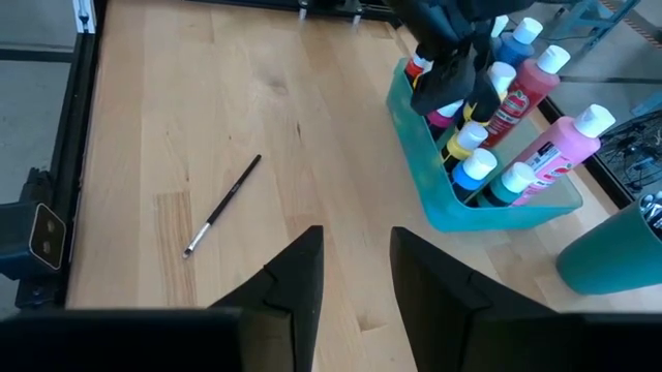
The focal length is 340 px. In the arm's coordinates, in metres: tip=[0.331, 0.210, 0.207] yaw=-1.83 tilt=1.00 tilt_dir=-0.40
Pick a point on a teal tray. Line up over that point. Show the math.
Teal tray: pixel (451, 216)
Where the gripper would land: (284, 355)
Error right in the picture ~ 0.172 m
Error up in the picture ~ 0.142 m
Picture right, in the arm's axes = (cos(yaw), sin(yaw)) = (cos(-1.83), sin(-1.83)) = (-0.256, -0.967)
Picture up, in the arm's axes = (-sin(yaw), cos(yaw)) = (0.967, -0.256)
Move = error right * picture right + error up * picture up = 0.172 * (-0.256, -0.967) + 0.142 * (0.967, -0.256) = (0.093, -0.203) m
New position = tip + move = (0.331, 0.210) + (0.093, -0.203) = (0.424, 0.007) m
Length of the move = sqrt(0.093**2 + (-0.203)**2) = 0.223 m
Already lined up (within 0.02 m)? 0.223 >= 0.02, so no
